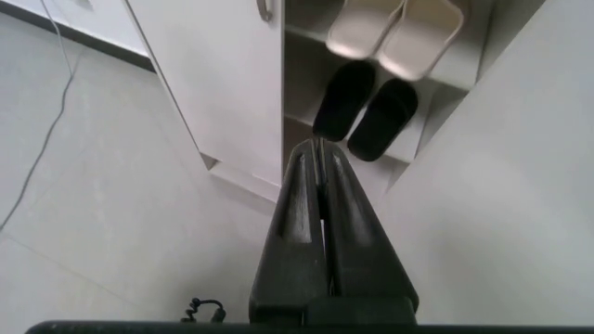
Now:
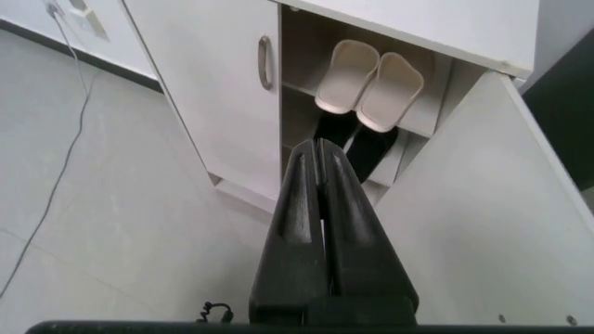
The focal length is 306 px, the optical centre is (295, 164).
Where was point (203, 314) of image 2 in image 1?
[189, 312]
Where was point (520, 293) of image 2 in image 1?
out of view
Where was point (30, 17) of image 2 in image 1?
out of view
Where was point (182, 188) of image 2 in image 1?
[172, 174]
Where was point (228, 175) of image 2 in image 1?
[224, 157]
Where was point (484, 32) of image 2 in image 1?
out of view
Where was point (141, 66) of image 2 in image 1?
[132, 42]
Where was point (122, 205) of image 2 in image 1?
[105, 191]
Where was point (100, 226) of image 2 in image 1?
[80, 215]
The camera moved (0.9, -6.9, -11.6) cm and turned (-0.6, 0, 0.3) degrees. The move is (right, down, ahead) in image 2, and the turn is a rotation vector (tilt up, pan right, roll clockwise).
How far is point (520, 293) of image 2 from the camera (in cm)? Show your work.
Match in image 1: out of view, so can't triangulate
Depth by eye: about 33.2 cm
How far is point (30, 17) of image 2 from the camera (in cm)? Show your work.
Match in image 1: out of view, so can't triangulate
Depth by eye: about 130.6 cm
